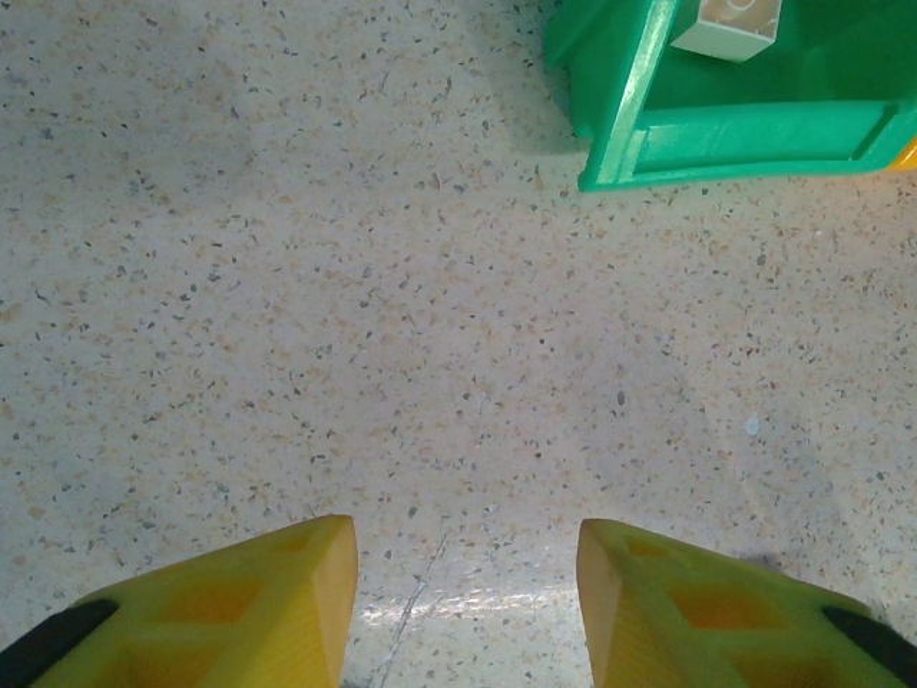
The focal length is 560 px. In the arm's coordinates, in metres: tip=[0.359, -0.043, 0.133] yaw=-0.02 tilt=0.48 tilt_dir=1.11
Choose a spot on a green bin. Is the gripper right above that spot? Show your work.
Green bin: pixel (616, 53)
Spot straight below the gripper: (399, 421)
Error right in the picture ≈ 0.059 m
Error up in the picture ≈ 0.115 m
Picture right, in the arm's axes = (cos(yaw), sin(yaw)) = (cos(-0.02), sin(-0.02)) = (1.000, -0.020)
Picture up, in the arm's axes = (-sin(yaw), cos(yaw)) = (0.020, 1.000)
Move = error right × picture right + error up × picture up = 0.059 × (1.000, -0.020) + 0.115 × (0.020, 1.000) = (0.061, 0.114) m
New position = tip + move = (0.359, -0.043) + (0.061, 0.114) = (0.420, 0.071) m
Length of the move = √(0.061² + 0.114²) = 0.129 m
Lined up (within 0.02 m)? 0.129 ≥ 0.02, so no
